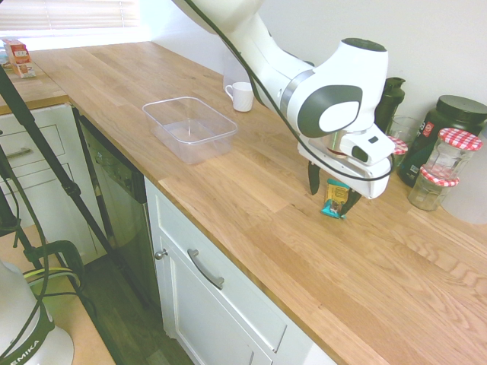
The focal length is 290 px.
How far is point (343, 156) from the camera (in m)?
0.542
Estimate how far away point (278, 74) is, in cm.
46.1
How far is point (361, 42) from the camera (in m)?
0.422
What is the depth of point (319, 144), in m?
0.591
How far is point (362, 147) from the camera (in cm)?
49.0
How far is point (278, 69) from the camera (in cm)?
46.7
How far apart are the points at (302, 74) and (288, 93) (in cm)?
3.4
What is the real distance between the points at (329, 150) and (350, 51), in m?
0.185
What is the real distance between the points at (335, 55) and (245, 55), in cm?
13.3
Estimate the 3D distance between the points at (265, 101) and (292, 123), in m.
0.079
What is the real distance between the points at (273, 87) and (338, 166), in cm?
21.0
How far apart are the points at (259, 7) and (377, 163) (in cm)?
32.8
